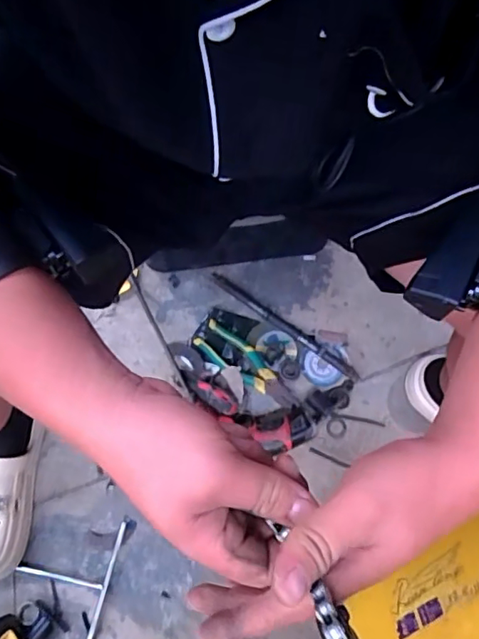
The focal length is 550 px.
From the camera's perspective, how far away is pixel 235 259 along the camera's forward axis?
954 millimetres

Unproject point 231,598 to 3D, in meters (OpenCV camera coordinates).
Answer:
(-0.005, 0.154, 0.290)

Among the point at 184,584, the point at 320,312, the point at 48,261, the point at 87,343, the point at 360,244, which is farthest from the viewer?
the point at 320,312

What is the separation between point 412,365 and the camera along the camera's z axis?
89.6 centimetres

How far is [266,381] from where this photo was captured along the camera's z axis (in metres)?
0.873

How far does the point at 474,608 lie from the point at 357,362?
1.366 feet

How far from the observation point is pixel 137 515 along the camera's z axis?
820 millimetres

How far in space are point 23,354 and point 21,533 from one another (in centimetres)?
63.2

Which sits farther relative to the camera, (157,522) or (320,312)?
(320,312)

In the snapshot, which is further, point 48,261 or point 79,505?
point 79,505

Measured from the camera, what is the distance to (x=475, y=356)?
0.310m

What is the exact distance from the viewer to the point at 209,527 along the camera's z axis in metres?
0.264

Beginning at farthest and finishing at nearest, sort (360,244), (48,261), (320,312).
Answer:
(320,312) > (360,244) > (48,261)

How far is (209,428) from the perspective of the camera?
0.269 m

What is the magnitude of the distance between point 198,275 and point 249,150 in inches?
23.72

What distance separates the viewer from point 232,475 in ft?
0.844

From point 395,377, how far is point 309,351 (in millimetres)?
150

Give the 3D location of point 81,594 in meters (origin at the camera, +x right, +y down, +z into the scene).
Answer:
(-0.235, 0.408, 0.781)

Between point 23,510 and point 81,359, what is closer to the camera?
point 81,359

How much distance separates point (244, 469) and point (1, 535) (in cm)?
63.6

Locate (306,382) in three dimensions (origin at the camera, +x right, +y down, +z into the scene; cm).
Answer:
(11.0, 10.4, 88.7)

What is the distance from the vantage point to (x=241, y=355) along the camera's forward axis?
0.904m

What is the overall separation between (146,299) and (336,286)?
0.327 meters
